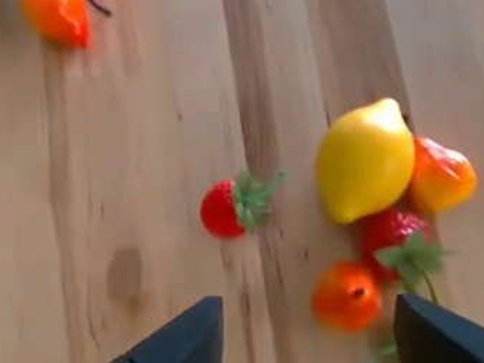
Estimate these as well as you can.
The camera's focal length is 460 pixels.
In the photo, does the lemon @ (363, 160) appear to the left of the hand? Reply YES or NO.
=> NO
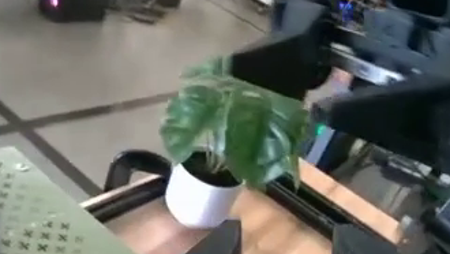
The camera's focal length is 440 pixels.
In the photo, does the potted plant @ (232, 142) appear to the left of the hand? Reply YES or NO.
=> YES
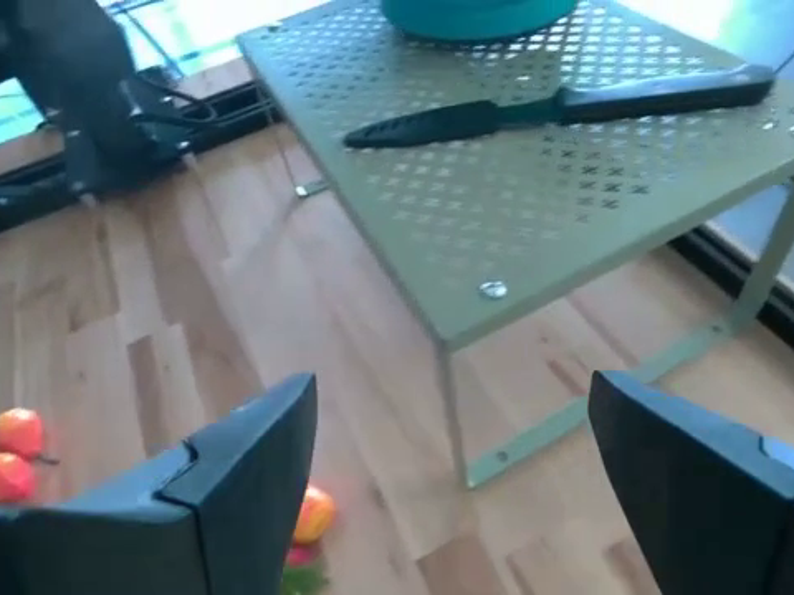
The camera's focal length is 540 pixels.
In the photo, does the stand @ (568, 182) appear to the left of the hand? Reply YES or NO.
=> NO
